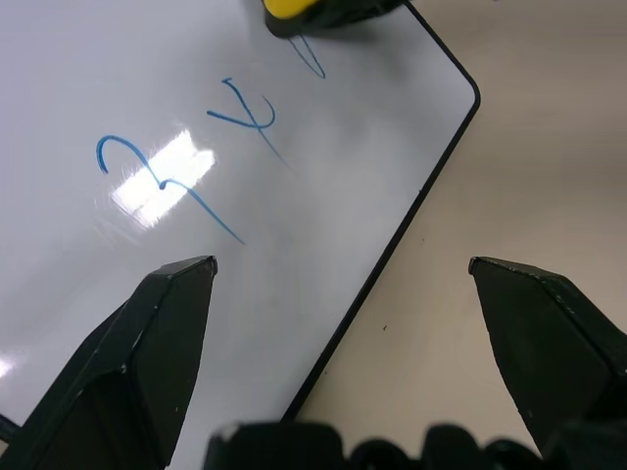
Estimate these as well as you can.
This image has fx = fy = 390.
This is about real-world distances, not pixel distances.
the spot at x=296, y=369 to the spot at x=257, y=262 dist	51 mm
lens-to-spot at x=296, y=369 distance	174 mm
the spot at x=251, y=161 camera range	184 mm
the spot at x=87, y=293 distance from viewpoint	140 mm
